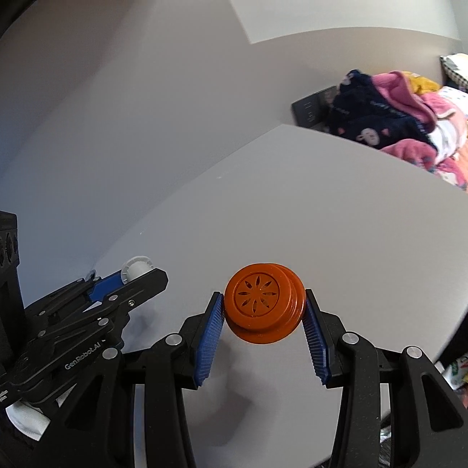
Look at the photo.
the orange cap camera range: 10.4 centimeters
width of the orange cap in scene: 4.0 centimeters
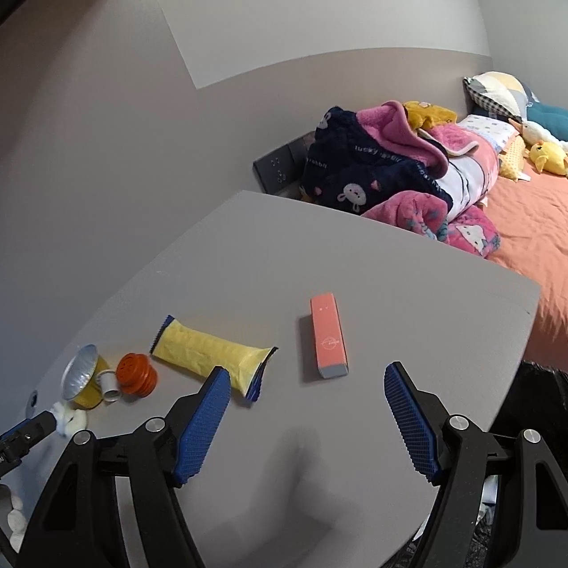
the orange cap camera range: 21.2 centimeters
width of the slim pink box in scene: 2.0 centimeters
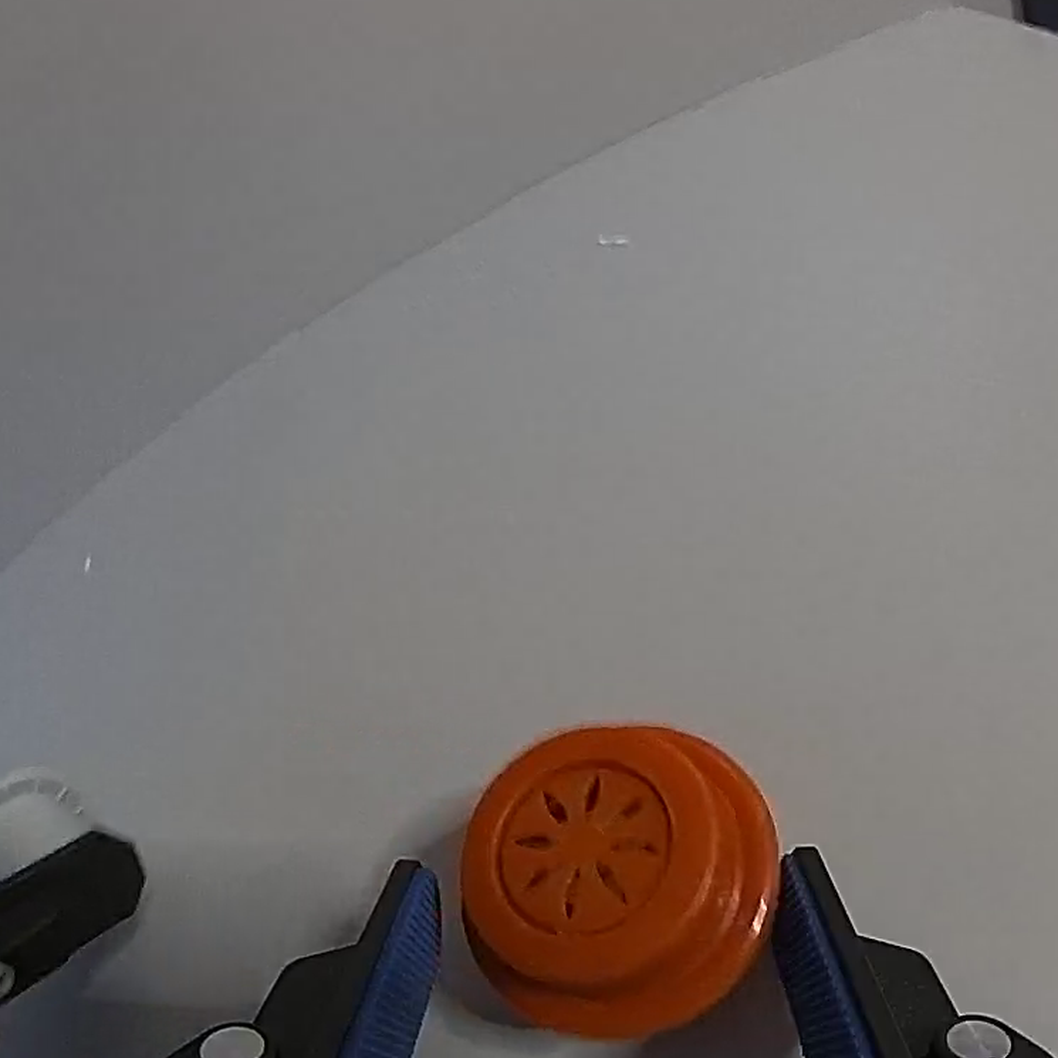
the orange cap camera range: 10.5 centimeters
